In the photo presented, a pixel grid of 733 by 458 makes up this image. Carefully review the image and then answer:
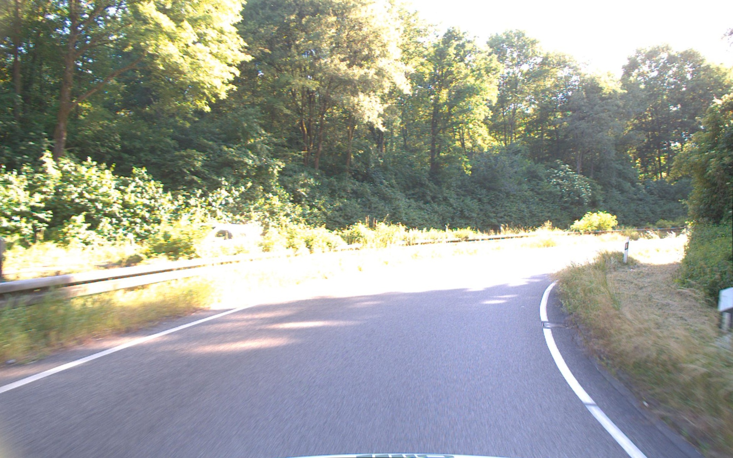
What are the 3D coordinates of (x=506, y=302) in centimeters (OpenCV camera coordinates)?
(278, 152, 1276)

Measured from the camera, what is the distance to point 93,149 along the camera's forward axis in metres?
28.5

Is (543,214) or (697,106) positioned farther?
(697,106)

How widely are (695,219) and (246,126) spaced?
22.6 m

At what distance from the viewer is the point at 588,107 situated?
64909 millimetres

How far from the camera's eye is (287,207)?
114 ft

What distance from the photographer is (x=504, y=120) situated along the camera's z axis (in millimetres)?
67970

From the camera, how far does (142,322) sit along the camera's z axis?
8.55 m

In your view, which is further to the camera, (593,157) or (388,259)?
(593,157)

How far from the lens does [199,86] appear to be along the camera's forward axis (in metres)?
29.4

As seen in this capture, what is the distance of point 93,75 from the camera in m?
28.4

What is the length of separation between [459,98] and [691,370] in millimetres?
47810

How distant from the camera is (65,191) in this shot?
25.0 meters

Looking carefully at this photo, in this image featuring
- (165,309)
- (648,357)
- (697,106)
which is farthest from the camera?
(697,106)

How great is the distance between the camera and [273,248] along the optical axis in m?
16.0

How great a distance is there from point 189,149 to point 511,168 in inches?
1205

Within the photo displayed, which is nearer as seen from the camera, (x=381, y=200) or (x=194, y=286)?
(x=194, y=286)

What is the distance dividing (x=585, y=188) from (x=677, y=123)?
22.7 meters

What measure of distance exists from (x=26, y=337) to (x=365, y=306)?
20.1ft

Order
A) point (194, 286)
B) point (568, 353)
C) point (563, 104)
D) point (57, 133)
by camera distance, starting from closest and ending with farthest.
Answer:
point (568, 353) → point (194, 286) → point (57, 133) → point (563, 104)

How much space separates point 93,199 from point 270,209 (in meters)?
10.5

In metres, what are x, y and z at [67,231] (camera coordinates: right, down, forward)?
(-11.68, 0.21, 23.54)

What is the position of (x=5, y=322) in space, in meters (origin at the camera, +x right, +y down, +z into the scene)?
(-3.96, 1.00, 6.67)
